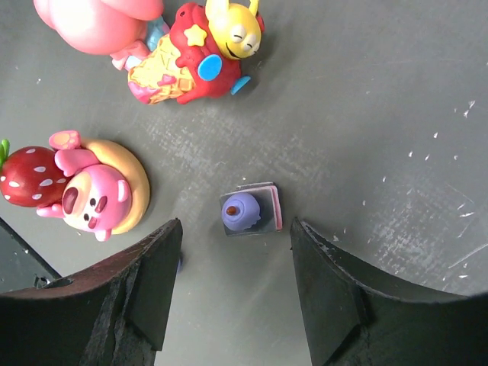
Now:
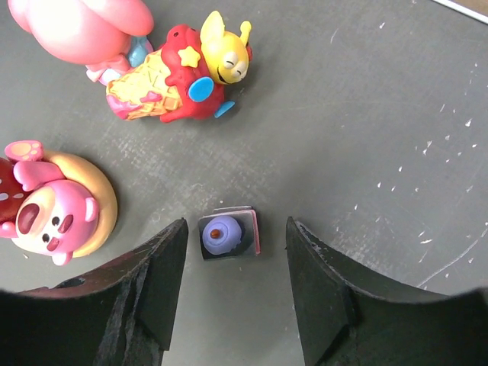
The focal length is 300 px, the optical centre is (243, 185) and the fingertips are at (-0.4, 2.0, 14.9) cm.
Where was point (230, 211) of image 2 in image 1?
[252, 187]
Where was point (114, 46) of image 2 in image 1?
[129, 33]
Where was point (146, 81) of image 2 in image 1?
[160, 65]
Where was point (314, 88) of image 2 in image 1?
[335, 53]
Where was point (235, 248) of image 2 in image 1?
[255, 223]
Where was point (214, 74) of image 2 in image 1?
[224, 50]
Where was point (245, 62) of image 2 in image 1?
[257, 33]
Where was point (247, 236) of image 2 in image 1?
[266, 212]
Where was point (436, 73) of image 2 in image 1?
[482, 19]
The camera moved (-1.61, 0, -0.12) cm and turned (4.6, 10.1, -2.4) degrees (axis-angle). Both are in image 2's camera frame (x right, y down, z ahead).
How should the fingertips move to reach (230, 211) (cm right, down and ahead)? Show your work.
Same point in image 1: (252, 187)
Lens distortion: small
Corrected for the turn = (252, 187) rotated by (-4.6, -10.1, 2.4) degrees = (198, 211)
Disparity in x = 198 − 230 = -32 px
Pixels from centre = 198 − 243 = -45 px
Depth = (focal length × move right − pixels from centre × move ahead) ÷ disparity = (300 × (-1.61) − (-45) × (-0.12)) ÷ (-32) = (-483 − 5.4) ÷ (-32) = -488.4 ÷ (-32) = 15.3 cm
Right of the camera = (x − centre x) × depth ÷ focal length = (230 − 243) × 15.3 ÷ 300 = -0.7 cm
Down from the camera = (y − centre y) × depth ÷ focal length = (211 − 185) × 15.3 ÷ 300 = 1.3 cm
Offset = (right, down, depth) − fingertips = (-0.7, 1.3, 15.3) − (-0.4, 2.0, 14.9) = (-0.3, -0.7, 0.4) cm
Between the fingers? maybe
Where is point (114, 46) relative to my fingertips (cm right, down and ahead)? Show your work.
Same point in image 1: (129, 33)
Lens distortion: small
Corrected for the turn = (129, 33) rotated by (-4.6, -10.1, 2.4) degrees = (76, 45)
Disparity in x = 76 − 114 = -38 px
Pixels from centre = 76 − 243 = -167 px
Depth = (focal length × move right − pixels from centre × move ahead) ÷ disparity = (300 × (-1.61) − (-167) × (-0.12)) ÷ (-38) = (-483 − 20.04) ÷ (-38) = -503.04 ÷ (-38) = 13.2 cm
Right of the camera = (x − centre x) × depth ÷ focal length = (114 − 243) × 13.2 ÷ 300 = -5.7 cm
Down from the camera = (y − centre y) × depth ÷ focal length = (46 − 185) × 13.2 ÷ 300 = -6.1 cm
Offset = (right, down, depth) − fingertips = (-5.7, -6.1, 13.2) − (-0.4, 2.0, 14.9) = (-5.3, -8.1, -1.7) cm
Between the fingers? no
